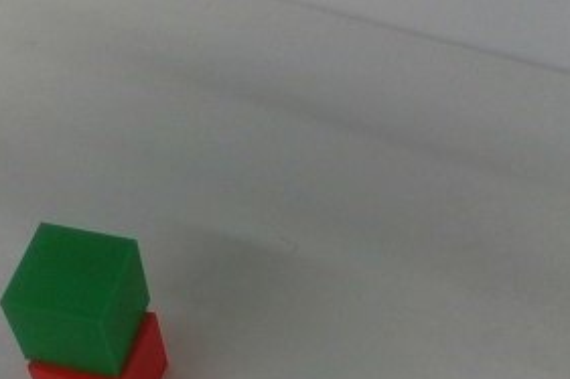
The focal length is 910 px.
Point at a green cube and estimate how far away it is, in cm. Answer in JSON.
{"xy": [78, 298], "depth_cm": 40.9}
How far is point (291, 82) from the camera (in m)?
0.64
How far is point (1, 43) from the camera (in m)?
0.69
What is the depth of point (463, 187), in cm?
56.6
